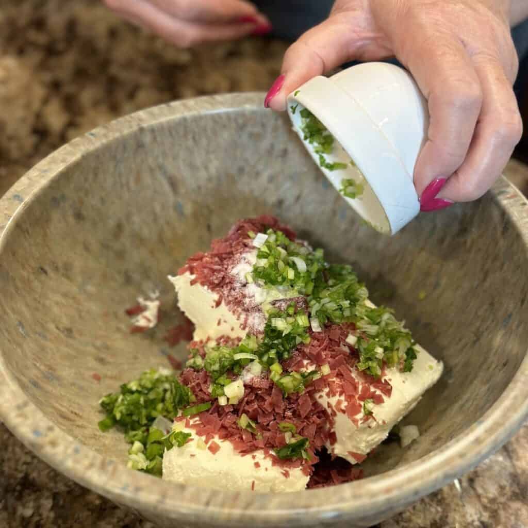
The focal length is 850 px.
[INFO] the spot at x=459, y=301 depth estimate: 39.7 cm
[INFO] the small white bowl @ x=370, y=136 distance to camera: 35.0 cm
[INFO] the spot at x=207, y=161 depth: 44.2 cm
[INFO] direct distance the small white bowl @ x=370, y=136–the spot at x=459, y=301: 9.7 cm
